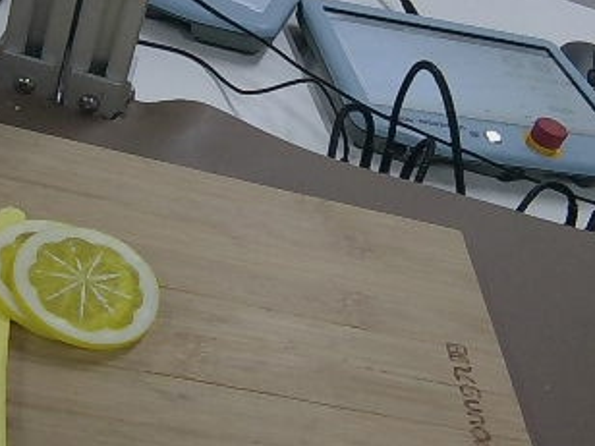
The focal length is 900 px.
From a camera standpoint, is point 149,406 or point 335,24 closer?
point 149,406

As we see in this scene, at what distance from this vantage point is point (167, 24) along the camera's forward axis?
0.810 metres

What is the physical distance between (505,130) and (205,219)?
17.63 inches

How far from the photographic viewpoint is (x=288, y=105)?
30.26 inches

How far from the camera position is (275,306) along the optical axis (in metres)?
0.390

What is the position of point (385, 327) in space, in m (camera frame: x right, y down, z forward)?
(0.039, 0.046, 0.405)

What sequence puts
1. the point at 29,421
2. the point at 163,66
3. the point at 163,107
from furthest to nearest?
the point at 163,66 > the point at 163,107 > the point at 29,421

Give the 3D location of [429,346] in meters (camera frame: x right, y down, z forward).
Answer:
(0.059, 0.055, 0.405)

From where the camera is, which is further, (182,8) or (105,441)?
(182,8)

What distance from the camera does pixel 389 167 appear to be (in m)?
0.645

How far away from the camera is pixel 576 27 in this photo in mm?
1143

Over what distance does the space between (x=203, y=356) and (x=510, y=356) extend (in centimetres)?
15.9

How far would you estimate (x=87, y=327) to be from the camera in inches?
13.11

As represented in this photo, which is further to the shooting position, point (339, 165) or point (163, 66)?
point (163, 66)

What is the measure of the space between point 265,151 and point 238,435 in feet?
0.660

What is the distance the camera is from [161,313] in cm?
36.4

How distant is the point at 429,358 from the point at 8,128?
0.727ft

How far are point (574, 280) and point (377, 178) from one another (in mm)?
122

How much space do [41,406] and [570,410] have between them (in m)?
0.238

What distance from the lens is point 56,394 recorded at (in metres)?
0.317

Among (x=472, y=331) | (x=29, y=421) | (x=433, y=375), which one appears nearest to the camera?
(x=29, y=421)

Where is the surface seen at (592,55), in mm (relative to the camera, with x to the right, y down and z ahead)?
(328, -188, 1006)

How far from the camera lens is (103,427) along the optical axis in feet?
1.030
